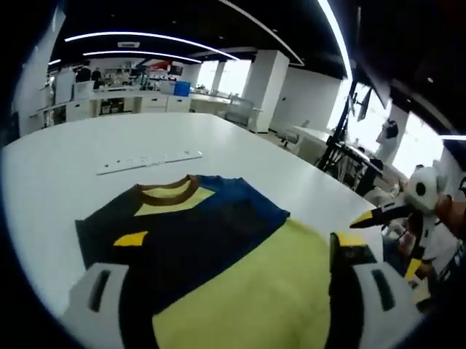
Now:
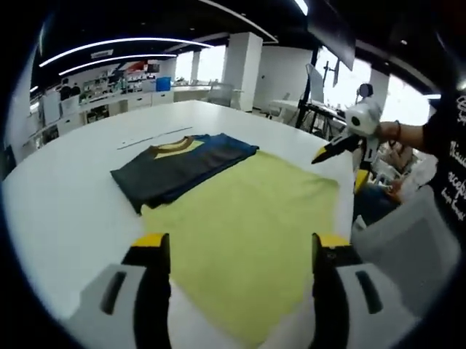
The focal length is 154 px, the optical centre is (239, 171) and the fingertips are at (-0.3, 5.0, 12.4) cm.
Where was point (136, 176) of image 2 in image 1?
[102, 245]
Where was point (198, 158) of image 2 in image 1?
[201, 227]
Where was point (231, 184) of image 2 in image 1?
[247, 282]
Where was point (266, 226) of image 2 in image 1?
out of view
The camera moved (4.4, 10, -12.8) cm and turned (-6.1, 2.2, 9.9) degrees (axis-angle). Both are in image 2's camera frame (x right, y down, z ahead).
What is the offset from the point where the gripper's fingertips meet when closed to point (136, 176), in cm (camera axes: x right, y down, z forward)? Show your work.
Match in image 1: (102, 245)
Lens distortion: too large to triangulate
Depth ≈ 25.4 cm
Right of the camera ≈ -20.3 cm
Down from the camera ≈ 1.0 cm
From the fingertips = (right, down, depth) - fingertips = (-20.3, 1.0, 25.4) - (-0.3, 5.0, 12.4) = (-20.0, -4.0, 13.0) cm
Between the fingers? no
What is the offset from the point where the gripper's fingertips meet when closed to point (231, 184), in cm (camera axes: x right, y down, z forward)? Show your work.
Match in image 1: (247, 282)
Lens distortion: too large to triangulate
Depth ≈ 28.9 cm
Right of the camera = (x - centre x) × depth / focal length = (231 - 239) × 28.9 / 154 = -1.5 cm
Down from the camera = (y - centre y) × depth / focal length = (184 - 171) × 28.9 / 154 = 2.4 cm
From the fingertips = (right, down, depth) - fingertips = (-1.5, 2.4, 28.9) - (-0.3, 5.0, 12.4) = (-1.2, -2.6, 16.5) cm
Between the fingers? no
